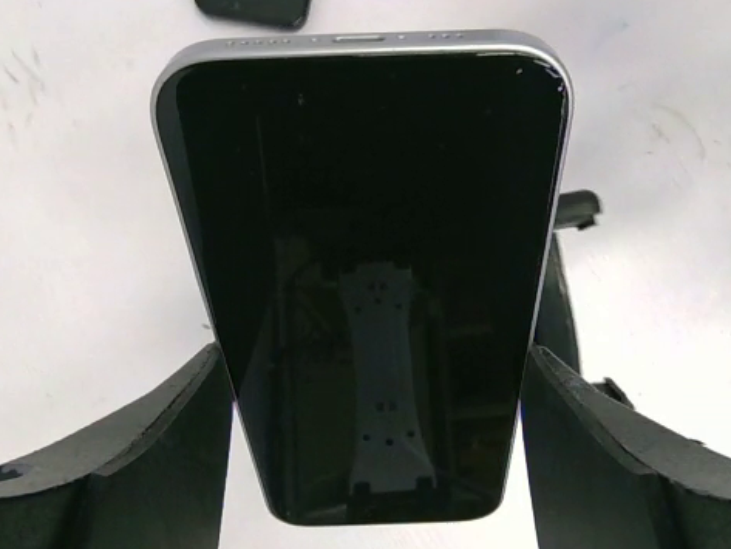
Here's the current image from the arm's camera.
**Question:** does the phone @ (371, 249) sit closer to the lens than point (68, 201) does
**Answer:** yes

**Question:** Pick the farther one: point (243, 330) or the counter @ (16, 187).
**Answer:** I'd go with the counter @ (16, 187).

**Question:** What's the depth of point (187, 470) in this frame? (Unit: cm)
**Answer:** The camera is 10.2 cm from point (187, 470).

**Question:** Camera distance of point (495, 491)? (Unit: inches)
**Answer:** Estimated at 6.5 in.

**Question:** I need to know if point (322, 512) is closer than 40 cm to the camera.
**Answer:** yes

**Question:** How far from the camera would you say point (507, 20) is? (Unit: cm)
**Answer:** 37.2 cm from the camera.

